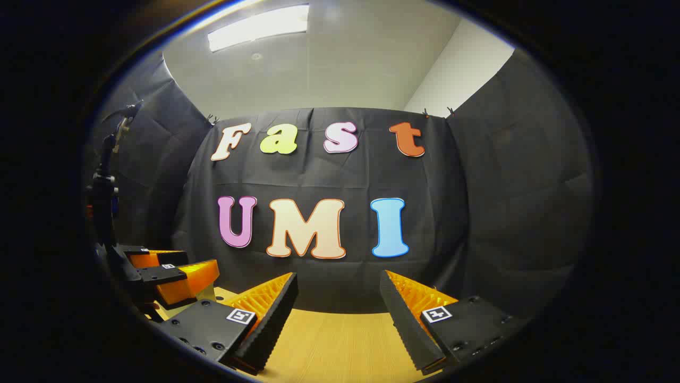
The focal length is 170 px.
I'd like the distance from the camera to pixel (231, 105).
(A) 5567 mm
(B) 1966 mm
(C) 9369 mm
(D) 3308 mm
B

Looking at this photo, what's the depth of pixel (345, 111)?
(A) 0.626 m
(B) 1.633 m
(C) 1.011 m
C

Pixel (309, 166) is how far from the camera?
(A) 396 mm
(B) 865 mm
B

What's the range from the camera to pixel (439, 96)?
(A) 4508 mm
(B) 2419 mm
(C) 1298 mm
C

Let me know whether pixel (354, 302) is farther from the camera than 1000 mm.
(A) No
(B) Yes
A

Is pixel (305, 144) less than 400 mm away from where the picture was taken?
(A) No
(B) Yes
A

